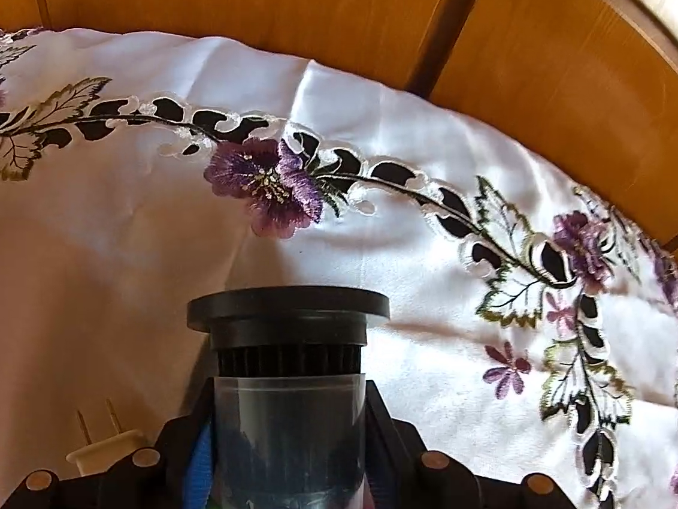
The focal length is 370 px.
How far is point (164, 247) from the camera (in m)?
0.142
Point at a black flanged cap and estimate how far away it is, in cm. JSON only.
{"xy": [266, 315], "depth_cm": 8.8}
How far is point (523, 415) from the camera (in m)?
0.139
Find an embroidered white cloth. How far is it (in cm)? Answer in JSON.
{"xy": [106, 181], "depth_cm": 15.2}
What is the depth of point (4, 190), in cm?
14.0
